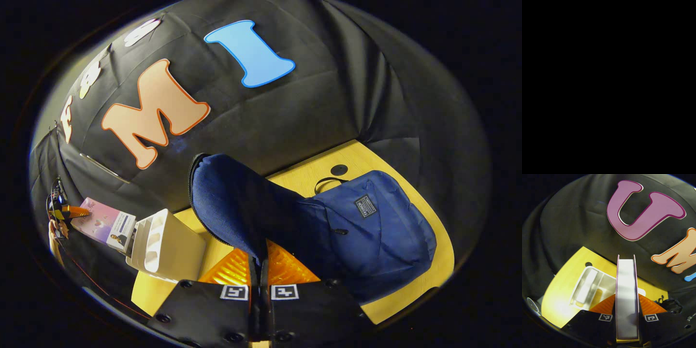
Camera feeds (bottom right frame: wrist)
<question>Would you say the book at (x=627, y=290) or the surface at (x=653, y=236) is farther from the camera?</question>
<answer>surface at (x=653, y=236)</answer>
<question>If you measured from the camera, would the bookshelf at (x=589, y=287) or the surface at (x=611, y=269) be closer?</question>
<answer>bookshelf at (x=589, y=287)</answer>
<question>quick q: the surface at (x=652, y=287) under 27 centimeters from the cam? Answer yes or no.</question>
<answer>No.</answer>
<question>distance camera the surface at (x=678, y=290)
(in centimetres) Just the number.</question>
<answer>58.1</answer>
